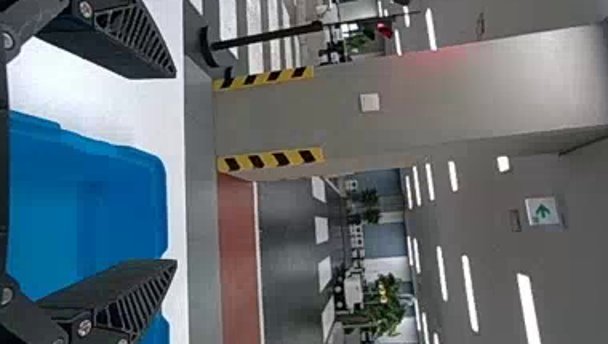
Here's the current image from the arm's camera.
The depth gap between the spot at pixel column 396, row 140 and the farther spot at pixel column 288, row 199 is 7.8 feet.
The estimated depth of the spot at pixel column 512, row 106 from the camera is 7.3 feet.
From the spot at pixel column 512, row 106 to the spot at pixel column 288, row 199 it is 10.0 feet.
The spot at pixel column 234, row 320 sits 8.5 feet from the camera.
